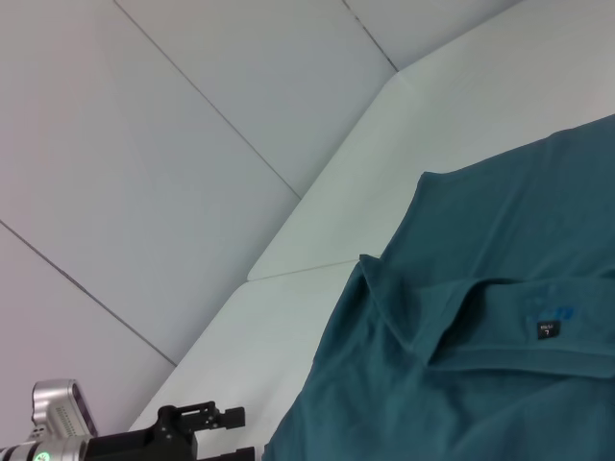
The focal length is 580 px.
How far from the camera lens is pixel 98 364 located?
89.1 cm

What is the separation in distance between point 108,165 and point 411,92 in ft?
1.815

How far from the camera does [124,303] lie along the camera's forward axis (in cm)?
91.8

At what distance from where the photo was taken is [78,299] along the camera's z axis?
2.906 feet

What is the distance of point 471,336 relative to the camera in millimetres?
449

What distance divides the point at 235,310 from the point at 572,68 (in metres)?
0.572

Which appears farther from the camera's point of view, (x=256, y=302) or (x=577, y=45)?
(x=256, y=302)

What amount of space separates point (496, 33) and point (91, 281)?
30.33 inches

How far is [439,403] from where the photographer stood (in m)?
0.433

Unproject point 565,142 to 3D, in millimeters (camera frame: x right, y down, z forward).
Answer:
(247, -88, 574)

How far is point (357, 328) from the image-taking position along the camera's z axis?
1.924 feet

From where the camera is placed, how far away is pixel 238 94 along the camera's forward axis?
1046mm

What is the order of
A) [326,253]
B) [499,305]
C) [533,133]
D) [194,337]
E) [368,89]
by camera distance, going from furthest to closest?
[368,89]
[194,337]
[326,253]
[533,133]
[499,305]

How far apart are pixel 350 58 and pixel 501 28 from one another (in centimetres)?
30.6

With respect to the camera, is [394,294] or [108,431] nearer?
[394,294]

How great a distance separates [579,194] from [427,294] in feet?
0.513

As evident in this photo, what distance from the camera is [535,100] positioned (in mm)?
695

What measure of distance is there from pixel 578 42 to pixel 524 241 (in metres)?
0.355

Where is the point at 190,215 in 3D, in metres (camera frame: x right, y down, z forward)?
(-0.207, -0.029, 0.988)

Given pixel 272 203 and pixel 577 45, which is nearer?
pixel 577 45

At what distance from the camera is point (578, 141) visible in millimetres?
561

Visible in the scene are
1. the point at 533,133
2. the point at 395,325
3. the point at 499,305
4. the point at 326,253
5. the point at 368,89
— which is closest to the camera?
the point at 499,305

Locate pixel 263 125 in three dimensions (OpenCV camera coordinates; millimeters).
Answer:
(-91, -198, 1075)
